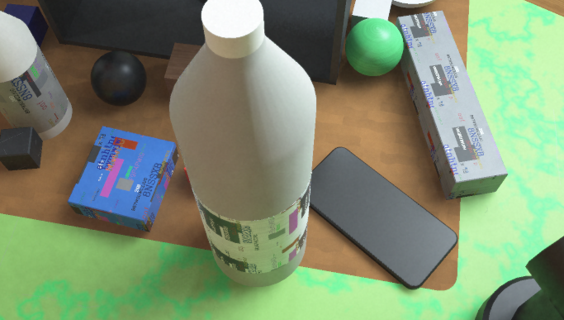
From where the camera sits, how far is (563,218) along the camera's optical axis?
1.899ft

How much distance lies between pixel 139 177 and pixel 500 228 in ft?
1.109

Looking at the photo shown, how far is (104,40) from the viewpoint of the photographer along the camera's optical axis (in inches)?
26.50

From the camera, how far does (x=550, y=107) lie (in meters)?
0.636

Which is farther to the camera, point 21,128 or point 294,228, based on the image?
point 21,128

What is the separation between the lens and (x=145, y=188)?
564mm

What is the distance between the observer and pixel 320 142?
0.618m

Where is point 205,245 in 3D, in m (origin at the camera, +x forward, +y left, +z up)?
(0.568, 0.071, -0.079)

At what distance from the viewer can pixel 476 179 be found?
0.556 metres

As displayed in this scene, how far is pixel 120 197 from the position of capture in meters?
0.560

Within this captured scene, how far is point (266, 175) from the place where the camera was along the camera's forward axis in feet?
1.174

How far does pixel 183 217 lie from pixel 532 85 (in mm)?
385

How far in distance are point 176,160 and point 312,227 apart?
15.1 cm

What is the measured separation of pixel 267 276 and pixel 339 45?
0.758ft

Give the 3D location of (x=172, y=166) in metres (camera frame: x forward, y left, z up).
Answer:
(0.599, 0.107, -0.007)

